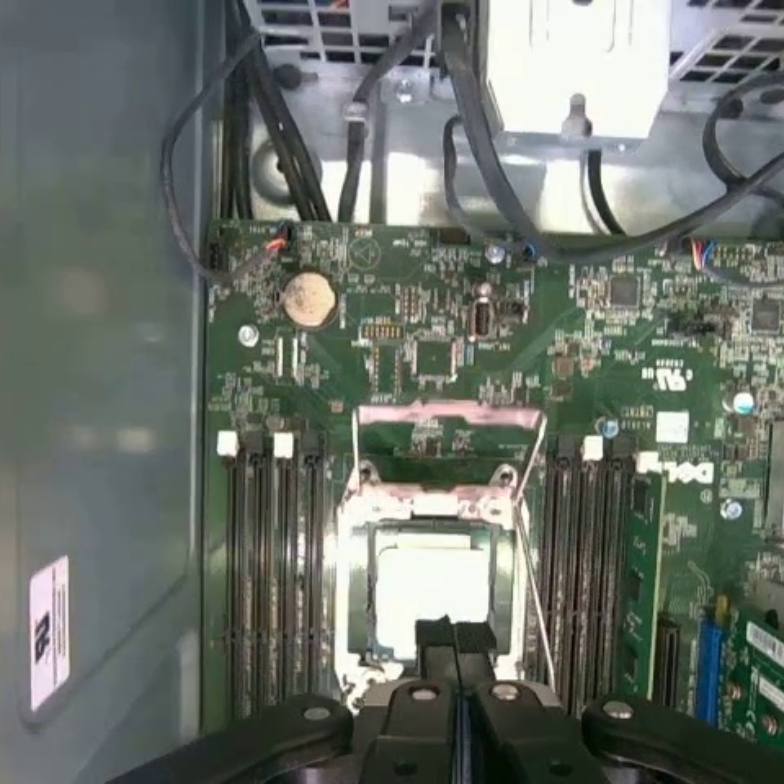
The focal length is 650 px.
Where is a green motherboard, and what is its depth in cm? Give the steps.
Position in the image: (699, 399)
Opposite edges: (556, 683), (589, 266)
Size in pixels = √((589 - 556)² + (683 - 266)²) = 418 px
Real size ≈ 17.0 cm
Depth = focal length × real size / size in pixels = 650 × 17.0 / 418 = 26.4 cm
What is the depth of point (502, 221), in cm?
26.2
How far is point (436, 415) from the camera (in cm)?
25.7
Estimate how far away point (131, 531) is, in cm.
19.1
